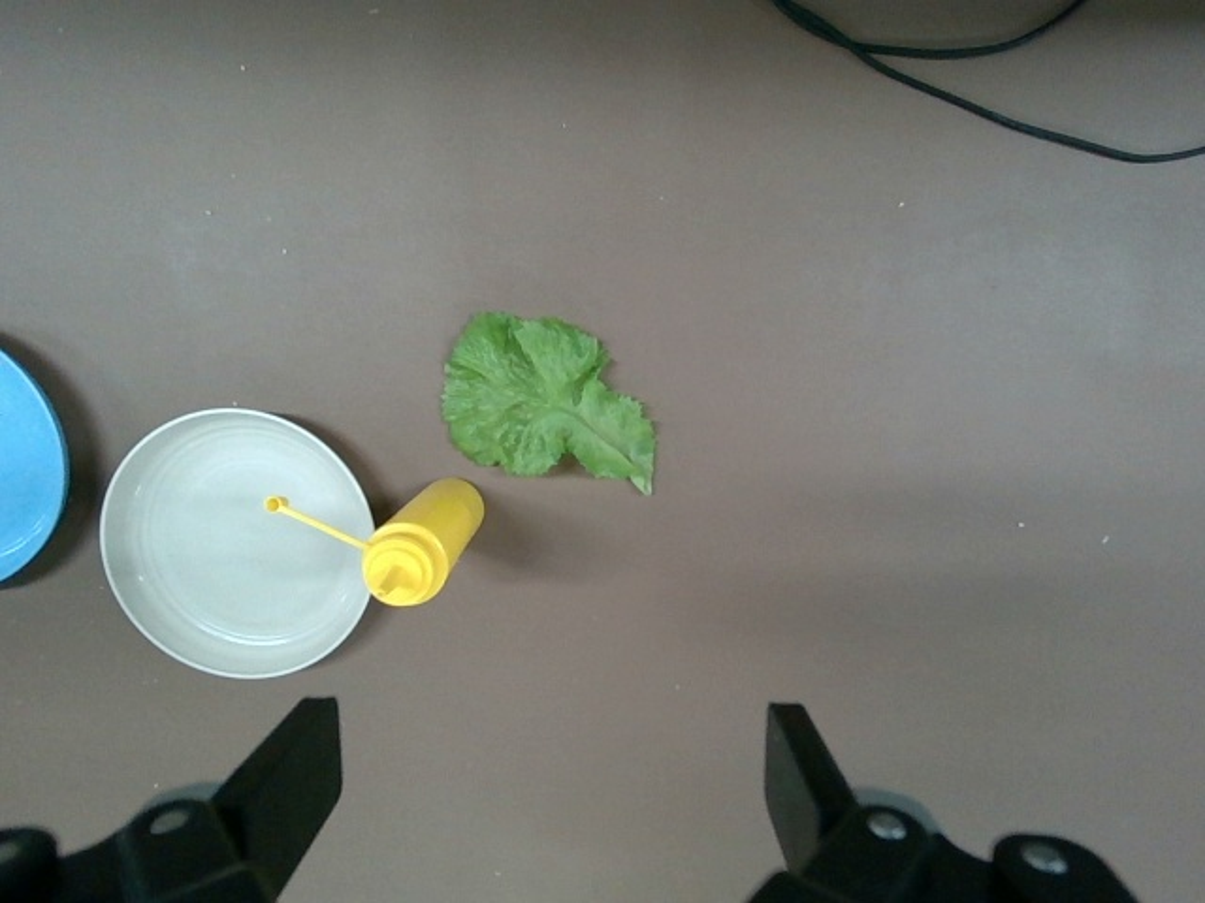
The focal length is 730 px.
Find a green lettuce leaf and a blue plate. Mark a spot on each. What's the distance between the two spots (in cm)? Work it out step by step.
Green lettuce leaf: pixel (530, 403), depth: about 51.9 cm
Blue plate: pixel (31, 433), depth: about 51.7 cm
Difference in the image plane: about 35.9 cm
Depth difference = 51.9 - 51.7 = 0.2 cm
Straight-line distance = sqrt(difference in the image plane^2 + depth difference^2) = sqrt(35.9^2 + 0.2^2) = 35.9 cm
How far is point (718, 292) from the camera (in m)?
0.510
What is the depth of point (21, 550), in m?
0.520
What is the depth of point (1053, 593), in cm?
54.1
